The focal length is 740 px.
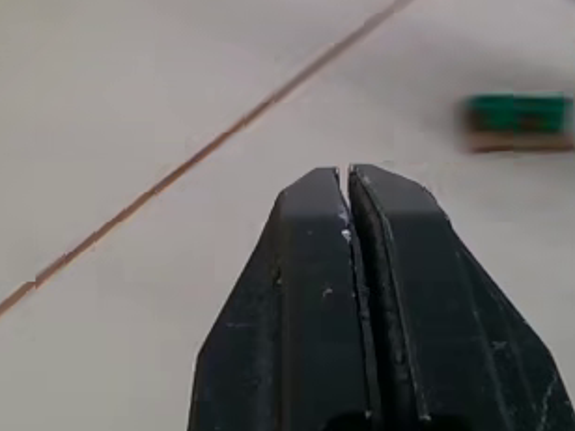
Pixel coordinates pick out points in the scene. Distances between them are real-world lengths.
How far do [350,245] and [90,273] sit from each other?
0.610 feet

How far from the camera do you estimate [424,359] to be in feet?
0.21

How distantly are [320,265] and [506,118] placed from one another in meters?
0.26

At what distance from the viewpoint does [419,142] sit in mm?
302

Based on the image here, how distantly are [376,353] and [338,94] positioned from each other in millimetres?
262

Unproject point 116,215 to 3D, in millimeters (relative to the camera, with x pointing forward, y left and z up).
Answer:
(264, 61, 0)

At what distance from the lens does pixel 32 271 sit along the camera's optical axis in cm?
24.5

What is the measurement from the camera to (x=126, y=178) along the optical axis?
10.88 inches

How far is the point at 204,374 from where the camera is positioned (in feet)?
0.22

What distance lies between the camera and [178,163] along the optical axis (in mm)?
284

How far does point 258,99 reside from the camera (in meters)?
0.32

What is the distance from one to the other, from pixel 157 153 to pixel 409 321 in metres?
0.23

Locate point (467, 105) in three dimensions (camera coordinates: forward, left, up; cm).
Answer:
(32.0, -7.9, 4.9)

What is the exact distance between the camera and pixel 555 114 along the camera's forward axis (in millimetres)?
312

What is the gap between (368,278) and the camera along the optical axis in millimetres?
74

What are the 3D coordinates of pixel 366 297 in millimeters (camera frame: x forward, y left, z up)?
(72, -8, -8)
